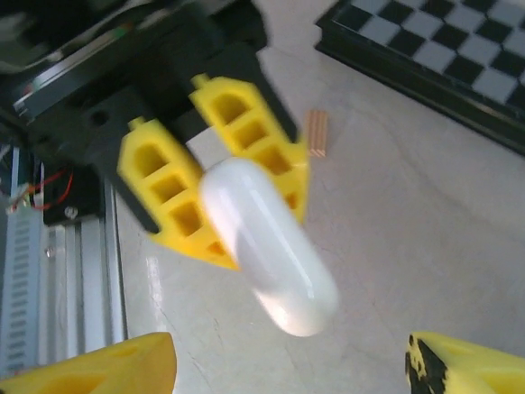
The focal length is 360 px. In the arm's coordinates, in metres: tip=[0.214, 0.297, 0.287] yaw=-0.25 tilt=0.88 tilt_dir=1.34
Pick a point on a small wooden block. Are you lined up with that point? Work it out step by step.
Small wooden block: at (317, 119)
Spot straight below the gripper: (295, 369)
Error right in the picture ≈ 0.033 m
Error up in the picture ≈ 0.286 m
Picture right, in the arm's axes = (cos(yaw), sin(yaw)) = (cos(-0.25), sin(-0.25)) = (0.969, -0.247)
Picture up, in the arm's axes = (-sin(yaw), cos(yaw)) = (0.247, 0.969)
Move = error right * picture right + error up * picture up = 0.033 * (0.969, -0.247) + 0.286 * (0.247, 0.969) = (0.103, 0.269) m
Target = tip + move = (0.214, 0.297) + (0.103, 0.269) = (0.317, 0.566) m
Distance to move = sqrt(0.103^2 + 0.269^2) = 0.288 m
Lined up (within 0.02 m)? 0.288 >= 0.02, so no
